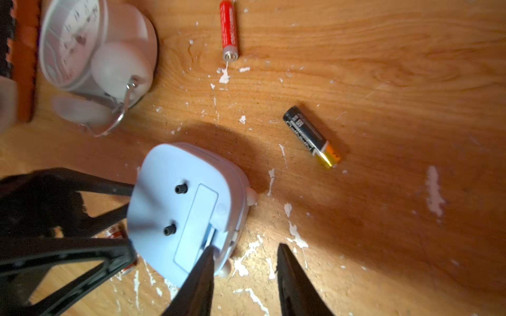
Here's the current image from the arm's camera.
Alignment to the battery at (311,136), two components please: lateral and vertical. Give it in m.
right: 0.044 m / up: 0.043 m
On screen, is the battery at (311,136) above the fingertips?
yes
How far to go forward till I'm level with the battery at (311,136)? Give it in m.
roughly 0.054 m
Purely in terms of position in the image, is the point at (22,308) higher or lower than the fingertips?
lower
